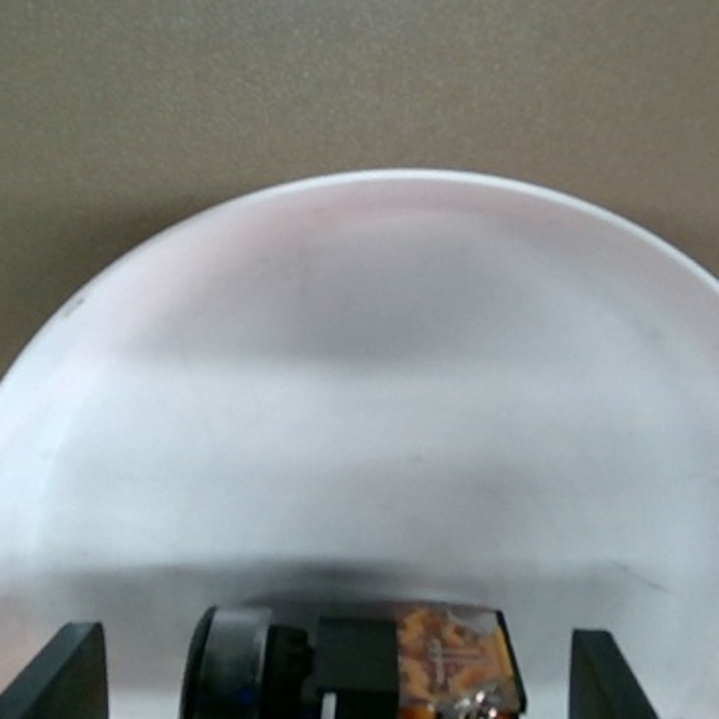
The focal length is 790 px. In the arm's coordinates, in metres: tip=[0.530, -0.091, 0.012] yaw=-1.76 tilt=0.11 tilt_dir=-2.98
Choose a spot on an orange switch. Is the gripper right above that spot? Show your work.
Orange switch: pixel (393, 705)
Going straight down, the gripper lands at: (344, 648)
Gap right in the image: about 0.010 m
Gap up in the image: about -0.002 m
Image right, in the arm's axes = (cos(yaw), sin(yaw)) = (cos(-1.76), sin(-1.76)) = (-0.188, -0.982)
Image up, in the arm's axes = (-sin(yaw), cos(yaw)) = (0.982, -0.188)
Move = gap right * image right + gap up * image up = 0.010 * (-0.188, -0.982) + (-0.002) * (0.982, -0.188) = (-0.004, -0.009) m
Goal = tip + move = (0.530, -0.091) + (-0.004, -0.009) = (0.526, -0.100) m
Length of the move = sqrt((-0.004)^2 + (-0.009)^2) = 0.010 m
Lined up (within 0.02 m)? 0.010 < 0.02, so yes
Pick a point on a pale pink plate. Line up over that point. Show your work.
Pale pink plate: pixel (393, 376)
Going straight down, the gripper lands at: (344, 648)
Gap right in the image: about 0.012 m
Gap up in the image: about 0.055 m
Image right, in the arm's axes = (cos(yaw), sin(yaw)) = (cos(-1.76), sin(-1.76)) = (-0.188, -0.982)
Image up, in the arm's axes = (-sin(yaw), cos(yaw)) = (0.982, -0.188)
Move = gap right * image right + gap up * image up = 0.012 * (-0.188, -0.982) + 0.055 * (0.982, -0.188) = (0.052, -0.022) m
Goal = tip + move = (0.530, -0.091) + (0.052, -0.022) = (0.582, -0.113) m
Length of the move = sqrt(0.052^2 + (-0.022)^2) = 0.056 m
Lined up to begin with (within 0.02 m)? 0.056 >= 0.02, so no
